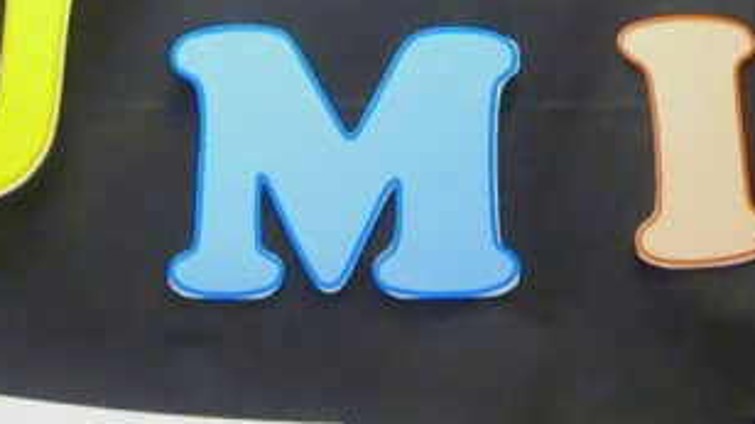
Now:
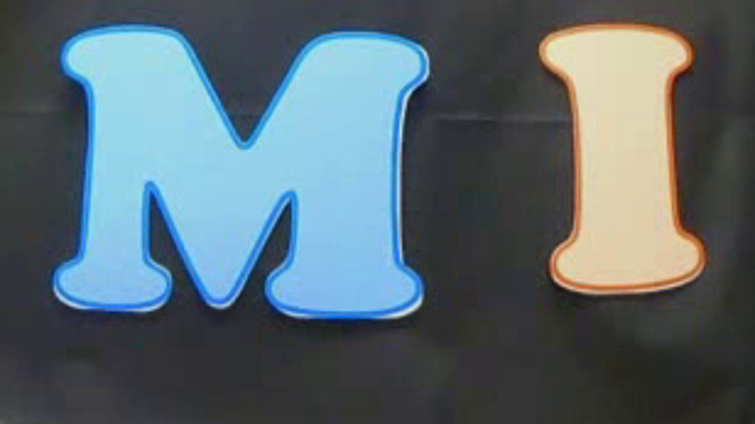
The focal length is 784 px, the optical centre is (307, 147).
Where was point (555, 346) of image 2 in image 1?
[641, 320]
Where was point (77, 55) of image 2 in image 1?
[185, 54]
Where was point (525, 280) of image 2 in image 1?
[613, 257]
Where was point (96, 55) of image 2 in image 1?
[204, 53]
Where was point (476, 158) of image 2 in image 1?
[563, 143]
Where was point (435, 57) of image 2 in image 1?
[524, 50]
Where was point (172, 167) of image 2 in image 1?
[282, 160]
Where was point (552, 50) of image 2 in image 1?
[629, 41]
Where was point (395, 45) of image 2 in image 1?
[488, 39]
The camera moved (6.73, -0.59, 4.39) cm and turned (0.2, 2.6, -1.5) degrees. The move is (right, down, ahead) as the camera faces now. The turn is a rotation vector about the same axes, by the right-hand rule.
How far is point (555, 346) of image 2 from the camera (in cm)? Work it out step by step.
In image 1: (641, 320)
Lens distortion: too large to triangulate
Depth by eye ≈ 69.1 cm
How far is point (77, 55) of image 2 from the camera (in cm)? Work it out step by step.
In image 1: (185, 54)
Lens distortion: too large to triangulate
Depth by eye ≈ 72.5 cm
